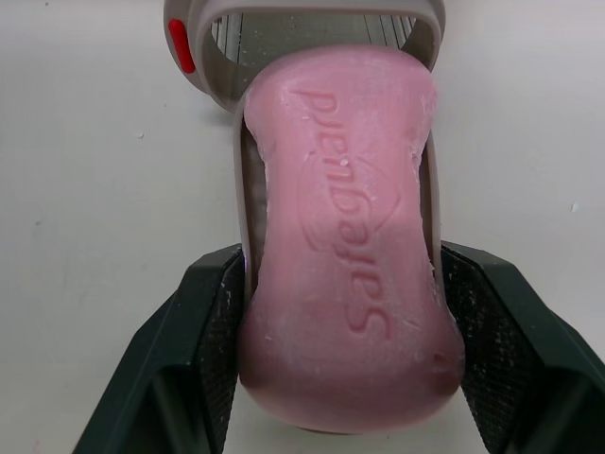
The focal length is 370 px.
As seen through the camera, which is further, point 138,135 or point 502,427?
point 138,135

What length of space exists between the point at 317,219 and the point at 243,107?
0.146 feet

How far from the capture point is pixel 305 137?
0.083 metres

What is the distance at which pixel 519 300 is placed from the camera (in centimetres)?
6.6

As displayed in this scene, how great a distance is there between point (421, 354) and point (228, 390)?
0.126ft

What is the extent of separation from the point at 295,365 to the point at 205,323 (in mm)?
19

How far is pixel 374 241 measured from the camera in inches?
2.94

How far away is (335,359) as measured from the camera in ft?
0.228

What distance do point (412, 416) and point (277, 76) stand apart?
0.080 m

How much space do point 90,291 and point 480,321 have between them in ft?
0.389

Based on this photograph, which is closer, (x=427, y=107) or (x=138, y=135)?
(x=427, y=107)

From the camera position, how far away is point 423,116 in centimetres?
9.1

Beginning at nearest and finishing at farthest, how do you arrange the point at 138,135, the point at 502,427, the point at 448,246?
the point at 502,427 → the point at 448,246 → the point at 138,135

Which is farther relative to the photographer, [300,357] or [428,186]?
[428,186]

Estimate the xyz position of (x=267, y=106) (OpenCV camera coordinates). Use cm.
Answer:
(-0.9, -2.9, 8.8)

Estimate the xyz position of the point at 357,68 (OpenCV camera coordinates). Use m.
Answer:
(0.013, -0.038, 0.087)

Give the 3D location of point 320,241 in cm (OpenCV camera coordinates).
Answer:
(0.3, 0.3, 7.5)

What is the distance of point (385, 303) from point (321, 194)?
2.6 centimetres

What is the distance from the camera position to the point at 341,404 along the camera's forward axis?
6.9cm

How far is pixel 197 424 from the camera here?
63mm

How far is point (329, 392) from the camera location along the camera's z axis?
0.226 ft

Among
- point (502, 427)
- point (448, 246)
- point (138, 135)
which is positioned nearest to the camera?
point (502, 427)

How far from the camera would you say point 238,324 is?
0.081m
